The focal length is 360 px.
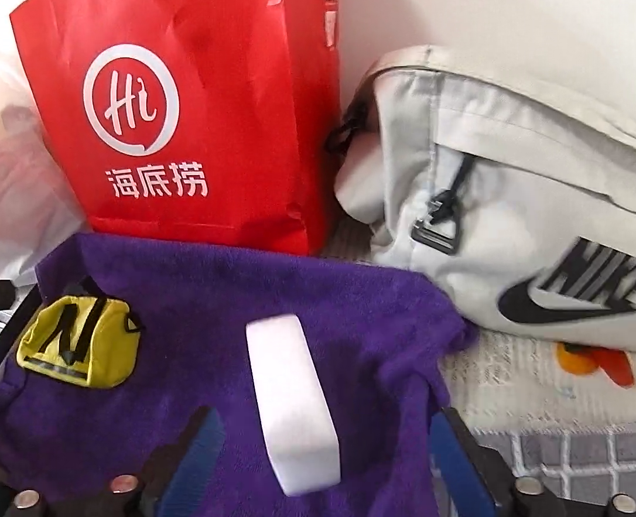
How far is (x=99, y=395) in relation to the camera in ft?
0.676

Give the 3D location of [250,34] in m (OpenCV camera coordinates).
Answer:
(-0.036, -0.123, 0.167)

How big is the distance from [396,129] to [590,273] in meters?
0.149

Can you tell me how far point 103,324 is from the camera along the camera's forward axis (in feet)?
0.682

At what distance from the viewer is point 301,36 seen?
183 millimetres

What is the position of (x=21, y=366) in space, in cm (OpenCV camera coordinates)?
(-25.2, 7.7, 21.8)

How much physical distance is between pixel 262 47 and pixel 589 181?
0.643 feet

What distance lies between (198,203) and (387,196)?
0.432 ft

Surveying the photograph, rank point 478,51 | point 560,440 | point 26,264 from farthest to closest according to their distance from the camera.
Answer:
point 26,264
point 478,51
point 560,440

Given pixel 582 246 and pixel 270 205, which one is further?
pixel 270 205

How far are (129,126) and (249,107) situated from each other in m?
0.092

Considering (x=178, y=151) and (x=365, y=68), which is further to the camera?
(x=365, y=68)

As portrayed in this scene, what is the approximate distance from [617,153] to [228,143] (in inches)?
9.43

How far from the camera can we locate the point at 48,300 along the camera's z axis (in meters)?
0.261

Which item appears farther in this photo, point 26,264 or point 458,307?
point 26,264

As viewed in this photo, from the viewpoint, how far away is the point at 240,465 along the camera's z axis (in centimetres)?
17.2

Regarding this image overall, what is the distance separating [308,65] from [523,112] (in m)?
0.128

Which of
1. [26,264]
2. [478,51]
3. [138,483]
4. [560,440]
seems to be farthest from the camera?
[26,264]

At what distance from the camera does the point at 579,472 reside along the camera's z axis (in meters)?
0.151

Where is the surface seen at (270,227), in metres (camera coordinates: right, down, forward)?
(-0.033, -0.022, 0.253)

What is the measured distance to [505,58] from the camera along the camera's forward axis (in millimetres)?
241

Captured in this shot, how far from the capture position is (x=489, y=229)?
7.77 inches

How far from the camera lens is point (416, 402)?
17.0 centimetres
